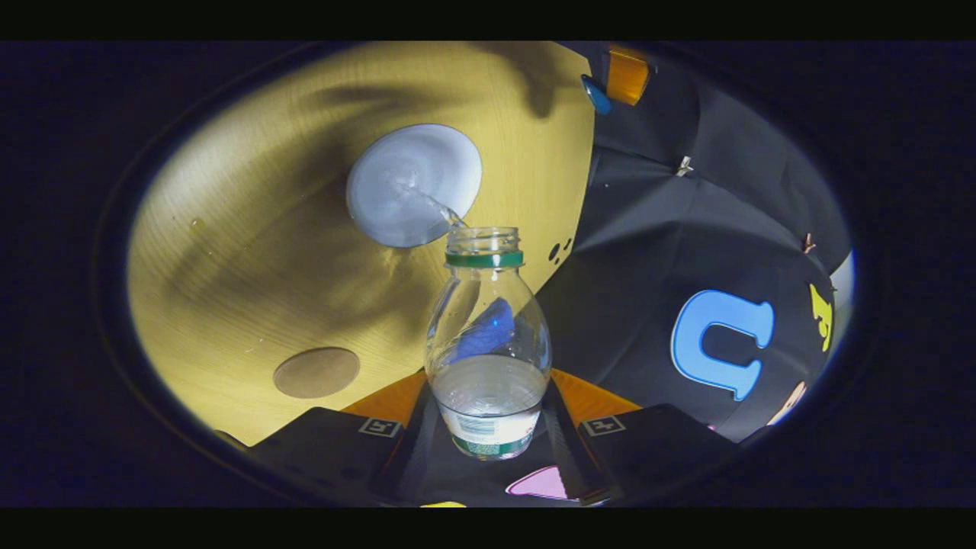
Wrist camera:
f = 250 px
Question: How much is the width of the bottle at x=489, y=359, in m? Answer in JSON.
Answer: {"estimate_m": 0.055}

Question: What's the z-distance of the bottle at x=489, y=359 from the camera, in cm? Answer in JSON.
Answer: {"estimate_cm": 10.0}

